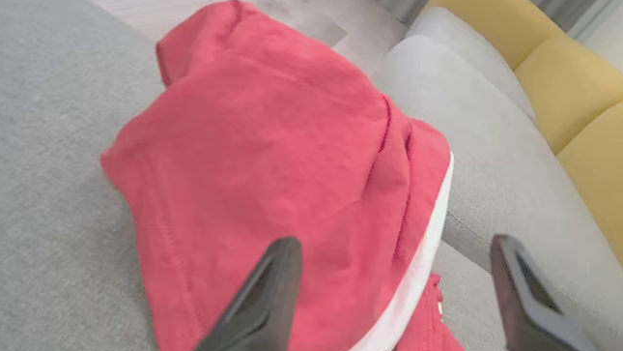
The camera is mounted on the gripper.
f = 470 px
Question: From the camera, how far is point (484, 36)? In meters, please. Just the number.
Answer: 2.627

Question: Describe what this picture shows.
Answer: A crumpled red cloth with a white stripe lies on grey upholstery in front of a gripper's two dark fingers, with yellow cushions off to the right.

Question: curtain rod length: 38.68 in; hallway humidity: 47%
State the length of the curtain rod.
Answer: 38.68 in

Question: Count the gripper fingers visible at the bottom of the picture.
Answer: There are two gripper fingers.

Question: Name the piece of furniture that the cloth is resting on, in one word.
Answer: Sofa

